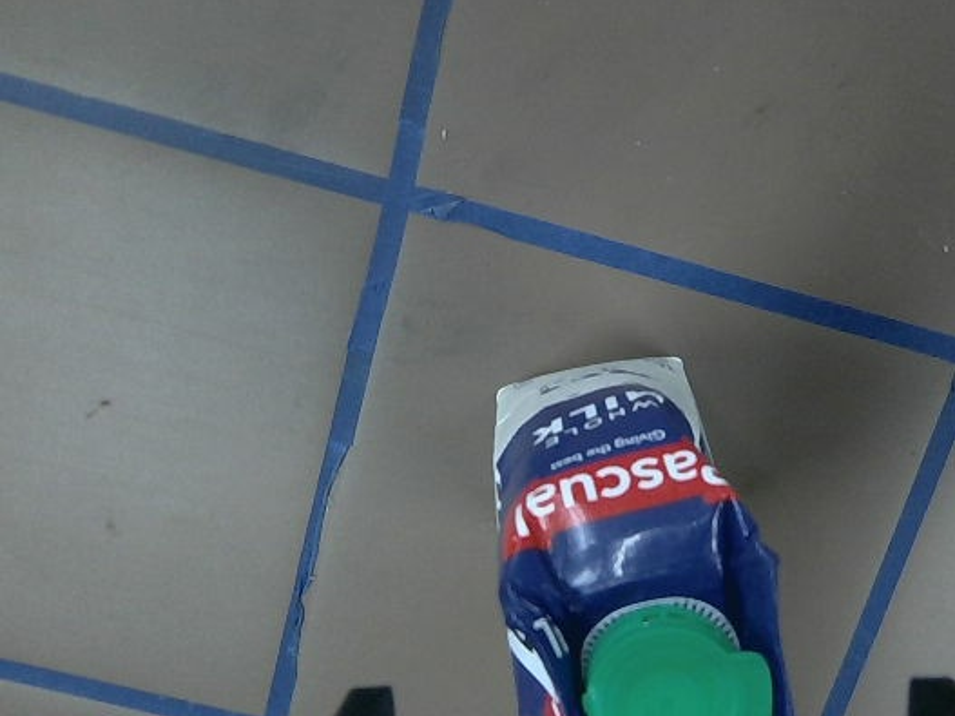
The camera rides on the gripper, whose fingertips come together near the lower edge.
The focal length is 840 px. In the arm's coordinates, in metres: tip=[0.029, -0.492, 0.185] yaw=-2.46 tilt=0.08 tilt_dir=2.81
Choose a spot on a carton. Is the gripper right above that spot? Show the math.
Carton: pixel (617, 504)
Spot straight below the gripper: (645, 702)
Offset right in the image ≈ -0.004 m
Offset up in the image ≈ 0.034 m
Image right, in the arm's axes = (cos(yaw), sin(yaw)) = (cos(-2.46), sin(-2.46)) = (-0.777, -0.630)
Image up, in the arm's axes = (-sin(yaw), cos(yaw)) = (0.630, -0.777)
Move = offset right * image right + offset up * image up = -0.004 * (-0.777, -0.630) + 0.034 * (0.630, -0.777) = (0.025, -0.024) m
Goal = tip + move = (0.029, -0.492) + (0.025, -0.024) = (0.054, -0.516) m
Length of the move = sqrt(0.025^2 + (-0.024)^2) = 0.035 m
Lined up (within 0.02 m)? 0.035 >= 0.02, so no
